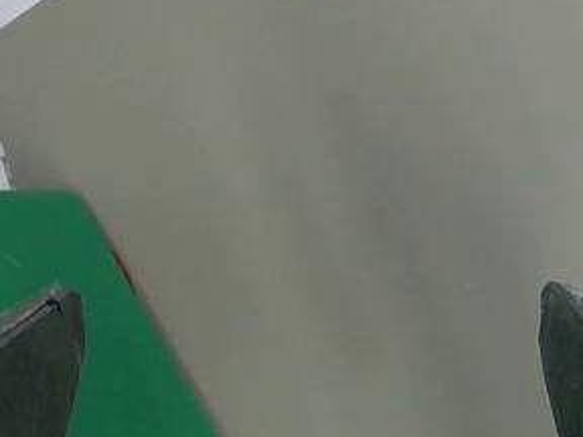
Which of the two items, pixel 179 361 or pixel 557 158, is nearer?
pixel 557 158

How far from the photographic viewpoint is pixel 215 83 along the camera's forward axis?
0.438 metres

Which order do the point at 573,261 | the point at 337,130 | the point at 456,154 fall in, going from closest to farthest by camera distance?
the point at 573,261 < the point at 456,154 < the point at 337,130

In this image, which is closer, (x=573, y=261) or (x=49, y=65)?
(x=573, y=261)

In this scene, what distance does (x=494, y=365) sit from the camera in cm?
36.6

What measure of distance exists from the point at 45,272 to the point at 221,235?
0.093 m

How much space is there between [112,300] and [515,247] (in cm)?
21.2

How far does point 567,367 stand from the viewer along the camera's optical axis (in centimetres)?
13.2

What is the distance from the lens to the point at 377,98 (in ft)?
1.306

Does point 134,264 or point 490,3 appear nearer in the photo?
point 490,3

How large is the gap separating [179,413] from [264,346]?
0.055 metres

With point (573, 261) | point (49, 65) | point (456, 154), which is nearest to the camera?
point (573, 261)

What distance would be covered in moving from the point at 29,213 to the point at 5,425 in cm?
33.0

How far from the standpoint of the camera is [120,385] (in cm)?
39.0

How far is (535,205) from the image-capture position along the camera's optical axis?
1.189 ft

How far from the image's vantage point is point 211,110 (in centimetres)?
43.8

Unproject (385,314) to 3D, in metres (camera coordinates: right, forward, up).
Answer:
(0.046, 0.389, -0.047)

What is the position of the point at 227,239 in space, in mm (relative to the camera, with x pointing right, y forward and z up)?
(-34, 429, -11)

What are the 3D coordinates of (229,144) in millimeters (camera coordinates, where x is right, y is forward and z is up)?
(-34, 432, 40)

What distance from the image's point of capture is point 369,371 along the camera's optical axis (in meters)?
0.391

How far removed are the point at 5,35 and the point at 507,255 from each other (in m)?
0.345

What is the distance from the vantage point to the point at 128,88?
463 mm

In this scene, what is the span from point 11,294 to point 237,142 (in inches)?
5.51
